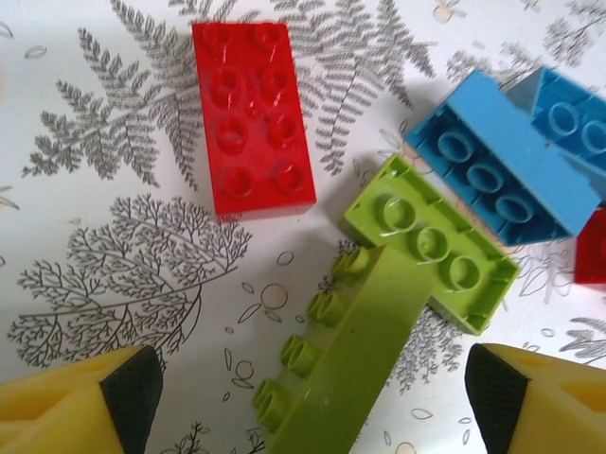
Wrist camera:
Question: the blue brick seen at x=480, y=142 broader than 7 centimetres
Answer: no

Question: How wide do my fingers need to spread to hold the red lego seen at x=259, y=165? Round it.
Answer: about 3 centimetres

Question: real length of the blue brick seen at x=480, y=142? Round it.
Answer: about 6 centimetres

Question: camera to the lime green brick seen at x=314, y=410 distance pls
Round it.
Answer: about 10 centimetres

